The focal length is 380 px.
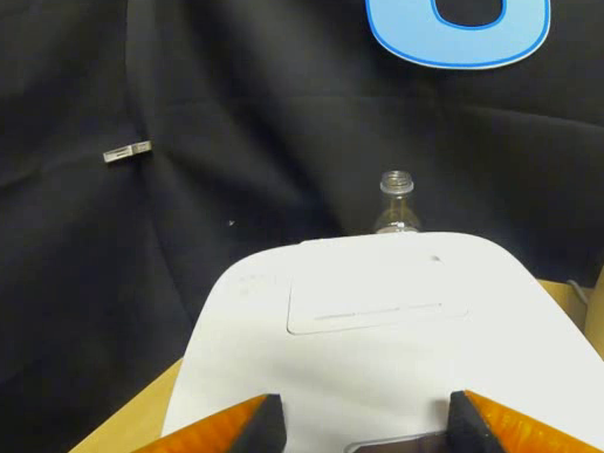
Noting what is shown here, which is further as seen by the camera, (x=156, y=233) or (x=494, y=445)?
(x=156, y=233)

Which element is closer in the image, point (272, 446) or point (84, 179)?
point (272, 446)

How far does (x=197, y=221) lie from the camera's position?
81.8 centimetres

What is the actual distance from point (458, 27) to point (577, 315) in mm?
511

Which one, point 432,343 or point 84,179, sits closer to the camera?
point 432,343

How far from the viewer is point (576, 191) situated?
0.437 metres

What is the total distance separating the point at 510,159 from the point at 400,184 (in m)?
0.206

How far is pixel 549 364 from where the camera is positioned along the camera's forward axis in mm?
163

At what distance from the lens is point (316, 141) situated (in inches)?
24.22

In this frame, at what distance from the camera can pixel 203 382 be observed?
0.651 feet

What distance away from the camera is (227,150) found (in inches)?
28.02

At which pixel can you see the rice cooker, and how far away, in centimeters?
[383,344], 20.7 centimeters

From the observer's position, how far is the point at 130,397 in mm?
774

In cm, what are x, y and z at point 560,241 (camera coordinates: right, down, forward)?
(39.9, 2.2, 48.2)

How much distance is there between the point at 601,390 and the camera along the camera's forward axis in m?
0.134

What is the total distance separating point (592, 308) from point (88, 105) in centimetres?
96.9

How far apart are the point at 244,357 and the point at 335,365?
57mm

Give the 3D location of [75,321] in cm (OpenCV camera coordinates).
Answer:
(-49.4, 21.5, 67.3)
